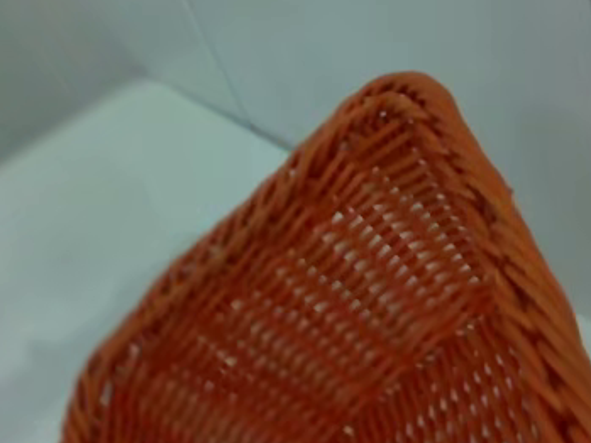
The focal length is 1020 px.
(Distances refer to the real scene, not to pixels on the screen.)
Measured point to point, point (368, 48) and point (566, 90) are 0.138 m apart.
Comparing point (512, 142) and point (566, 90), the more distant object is point (512, 142).
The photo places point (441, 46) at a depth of 0.428 m.
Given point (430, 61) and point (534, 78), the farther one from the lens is point (430, 61).
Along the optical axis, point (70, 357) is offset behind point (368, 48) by 0.140 m.
